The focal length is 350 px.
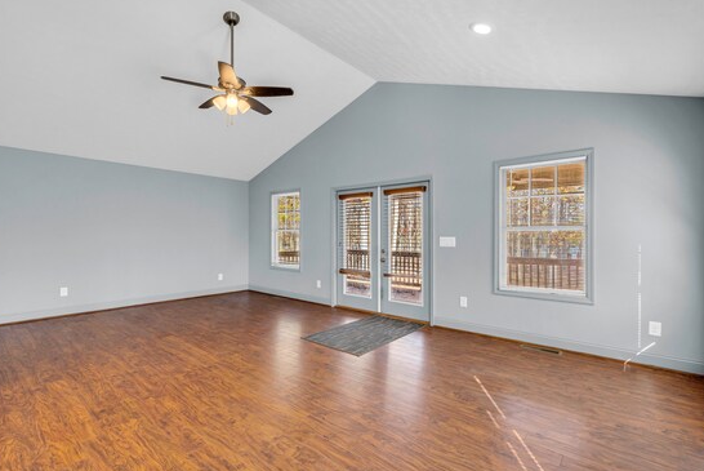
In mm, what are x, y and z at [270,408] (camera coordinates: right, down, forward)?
(-604, 1275, 2566)

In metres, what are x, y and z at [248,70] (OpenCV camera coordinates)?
(-1.30, -2.06, 4.35)

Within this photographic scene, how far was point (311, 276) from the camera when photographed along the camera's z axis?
252 inches

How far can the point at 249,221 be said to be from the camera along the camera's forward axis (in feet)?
25.2

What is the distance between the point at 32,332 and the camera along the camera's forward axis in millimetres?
4487

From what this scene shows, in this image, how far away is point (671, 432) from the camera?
7.37 ft

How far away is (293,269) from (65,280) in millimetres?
3545

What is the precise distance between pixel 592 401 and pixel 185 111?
5676mm

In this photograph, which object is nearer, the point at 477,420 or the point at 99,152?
the point at 477,420

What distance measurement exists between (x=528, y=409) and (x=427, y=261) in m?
2.52

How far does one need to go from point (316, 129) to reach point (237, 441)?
5.19 metres

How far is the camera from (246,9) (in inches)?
136

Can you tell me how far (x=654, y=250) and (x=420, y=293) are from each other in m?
2.62

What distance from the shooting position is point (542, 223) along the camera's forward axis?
13.0ft

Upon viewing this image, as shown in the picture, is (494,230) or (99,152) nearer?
(494,230)

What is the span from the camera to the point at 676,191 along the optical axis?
3.16 metres

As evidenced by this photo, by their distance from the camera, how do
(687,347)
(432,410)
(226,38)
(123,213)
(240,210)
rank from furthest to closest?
(240,210) > (123,213) > (226,38) > (687,347) > (432,410)

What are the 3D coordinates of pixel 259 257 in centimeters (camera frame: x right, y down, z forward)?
(-197, 47, 743)

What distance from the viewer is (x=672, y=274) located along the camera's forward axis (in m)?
3.19

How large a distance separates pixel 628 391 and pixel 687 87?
101 inches

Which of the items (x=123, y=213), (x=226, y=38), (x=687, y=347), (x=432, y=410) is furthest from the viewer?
(x=123, y=213)

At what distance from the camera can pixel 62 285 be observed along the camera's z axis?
5296 millimetres
